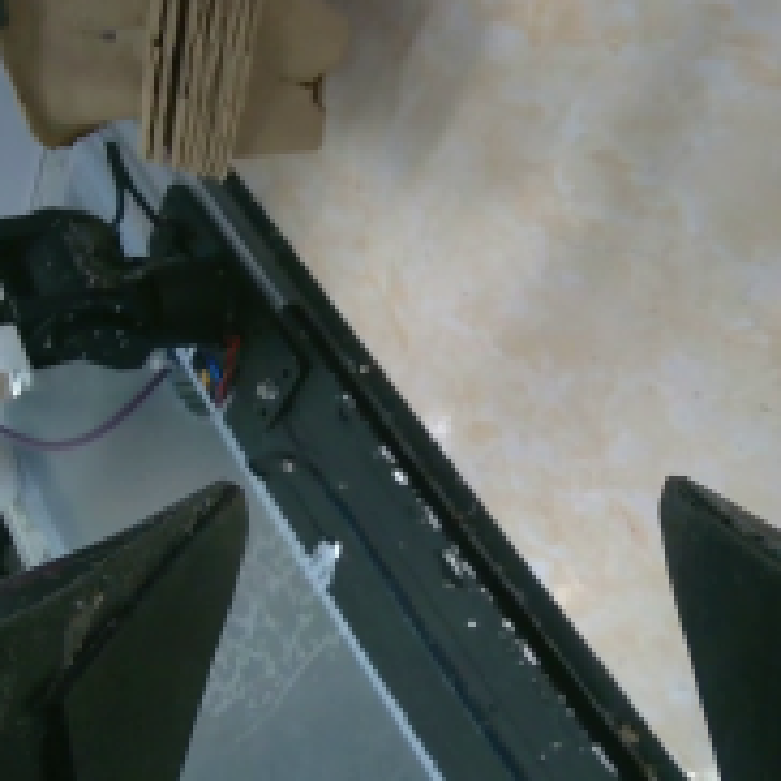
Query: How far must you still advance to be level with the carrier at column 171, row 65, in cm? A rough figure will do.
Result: Roughly 20 cm.
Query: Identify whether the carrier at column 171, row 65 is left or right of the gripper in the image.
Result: Left, that's it.
